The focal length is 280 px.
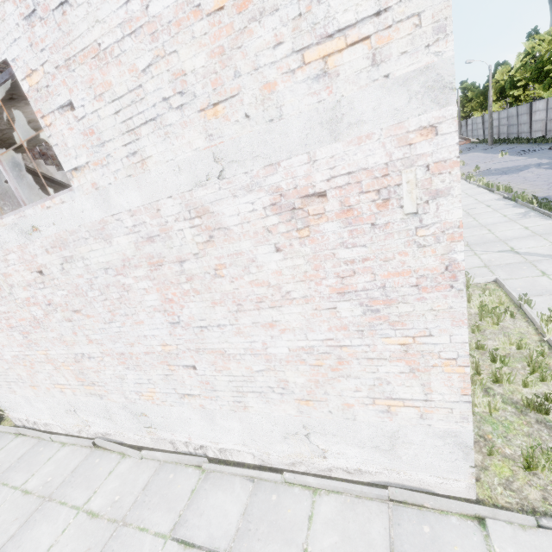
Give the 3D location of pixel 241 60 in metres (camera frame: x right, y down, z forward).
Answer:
(-0.29, -1.76, 2.25)

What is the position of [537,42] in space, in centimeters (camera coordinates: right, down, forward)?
(3145, -2803, 3316)

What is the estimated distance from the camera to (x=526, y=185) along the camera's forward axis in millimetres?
14984

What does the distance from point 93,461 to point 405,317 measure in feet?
22.1

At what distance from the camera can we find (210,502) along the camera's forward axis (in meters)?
4.24

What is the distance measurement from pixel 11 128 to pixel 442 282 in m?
7.11

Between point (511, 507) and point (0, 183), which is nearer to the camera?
point (511, 507)

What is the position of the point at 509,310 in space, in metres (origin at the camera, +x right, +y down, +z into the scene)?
(5.15, 0.77, 6.09)

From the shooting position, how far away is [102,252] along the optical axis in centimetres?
369

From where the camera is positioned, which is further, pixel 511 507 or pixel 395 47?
pixel 511 507

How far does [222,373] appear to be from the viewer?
13.0ft

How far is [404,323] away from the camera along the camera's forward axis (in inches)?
108

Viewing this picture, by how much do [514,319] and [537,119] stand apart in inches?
1364

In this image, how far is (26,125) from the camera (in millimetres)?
4934

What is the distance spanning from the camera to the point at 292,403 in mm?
3736

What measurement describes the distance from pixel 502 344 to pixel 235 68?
6501mm

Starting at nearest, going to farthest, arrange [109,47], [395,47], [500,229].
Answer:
[395,47] < [109,47] < [500,229]

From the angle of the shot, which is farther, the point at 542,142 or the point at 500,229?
the point at 542,142

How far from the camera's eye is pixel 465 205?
48.4 ft

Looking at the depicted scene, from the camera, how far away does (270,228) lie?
279cm

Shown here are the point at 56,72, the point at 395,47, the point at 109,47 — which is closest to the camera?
the point at 395,47

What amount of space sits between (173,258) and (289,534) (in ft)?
12.7

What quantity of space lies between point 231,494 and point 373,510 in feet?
6.89
